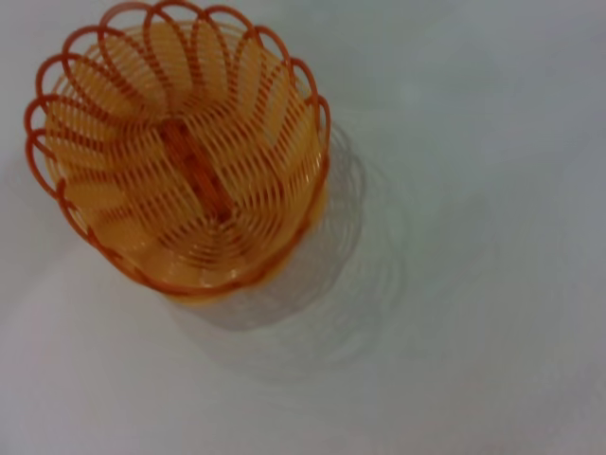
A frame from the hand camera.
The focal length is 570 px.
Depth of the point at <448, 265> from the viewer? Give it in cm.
28.9 centimetres
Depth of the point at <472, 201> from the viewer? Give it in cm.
30.7 centimetres
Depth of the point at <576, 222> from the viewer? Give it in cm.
29.5 centimetres
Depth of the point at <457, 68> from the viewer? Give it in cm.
35.7 centimetres
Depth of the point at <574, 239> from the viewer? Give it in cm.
29.0 centimetres
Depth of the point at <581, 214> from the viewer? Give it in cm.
29.7 centimetres
